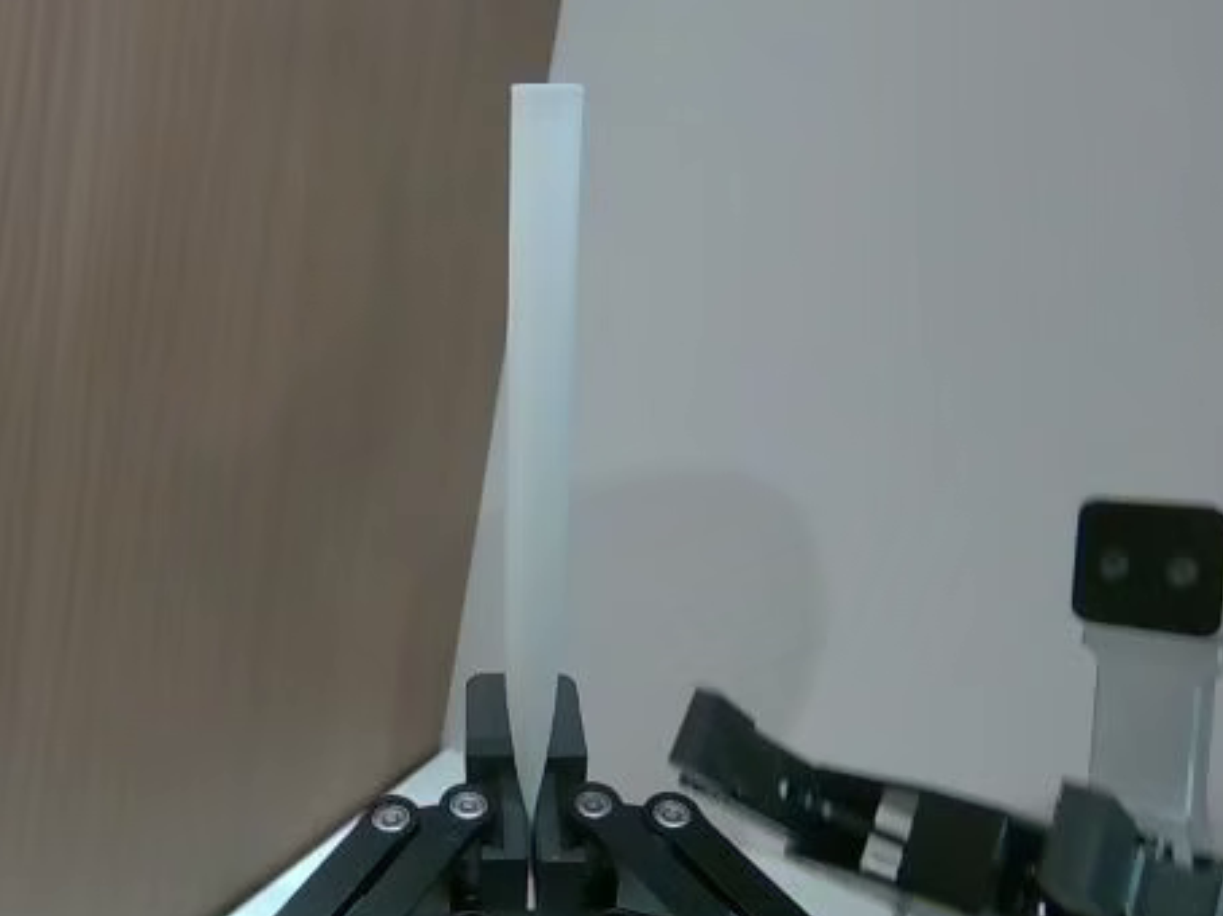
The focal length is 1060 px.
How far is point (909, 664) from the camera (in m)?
0.697
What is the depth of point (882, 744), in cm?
71.4
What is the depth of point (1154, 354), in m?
0.613
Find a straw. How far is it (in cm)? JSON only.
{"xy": [534, 513], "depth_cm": 14.7}
